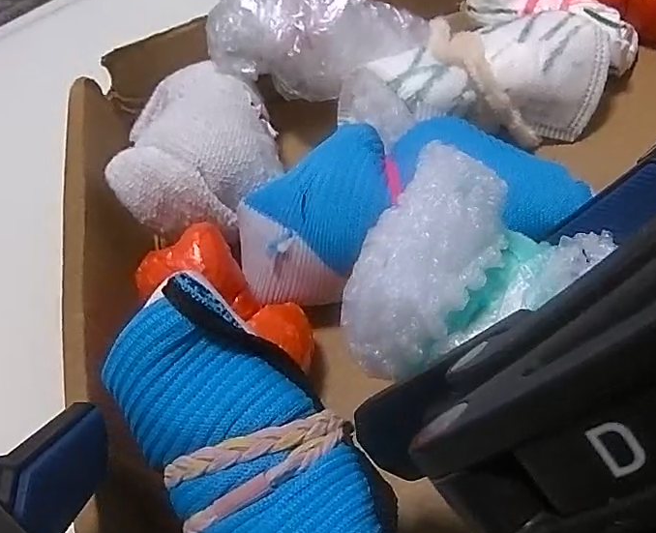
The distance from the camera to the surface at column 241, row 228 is 20.7cm.
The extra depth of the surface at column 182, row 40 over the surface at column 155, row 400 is 11.6cm.
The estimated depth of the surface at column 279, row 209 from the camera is 20.1cm.
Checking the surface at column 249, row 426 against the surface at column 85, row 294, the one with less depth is the surface at column 249, row 426.
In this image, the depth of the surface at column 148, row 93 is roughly 27.5cm.
